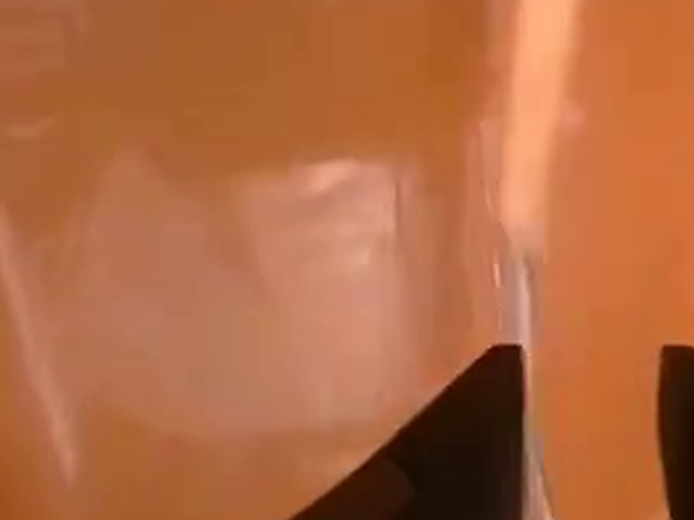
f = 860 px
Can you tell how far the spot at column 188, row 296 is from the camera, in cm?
approx. 15.6 cm
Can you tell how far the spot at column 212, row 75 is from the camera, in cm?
approx. 14.8 cm
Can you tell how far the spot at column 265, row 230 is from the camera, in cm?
approx. 15.5 cm
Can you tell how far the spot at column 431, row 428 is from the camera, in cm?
approx. 7.9 cm
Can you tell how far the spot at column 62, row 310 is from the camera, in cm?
approx. 15.6 cm
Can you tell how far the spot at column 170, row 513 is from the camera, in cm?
approx. 16.0 cm
